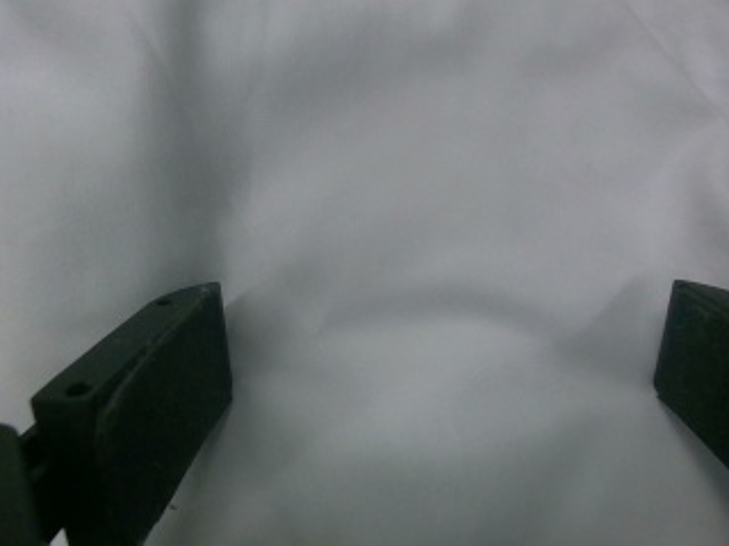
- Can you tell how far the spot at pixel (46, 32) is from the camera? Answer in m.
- 0.105 m
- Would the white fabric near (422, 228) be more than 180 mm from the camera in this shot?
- No
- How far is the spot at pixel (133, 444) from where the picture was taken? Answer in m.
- 0.065 m
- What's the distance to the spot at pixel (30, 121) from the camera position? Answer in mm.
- 102 mm
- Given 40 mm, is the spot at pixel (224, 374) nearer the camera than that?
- No
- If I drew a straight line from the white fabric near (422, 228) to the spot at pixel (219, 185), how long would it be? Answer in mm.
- 40 mm
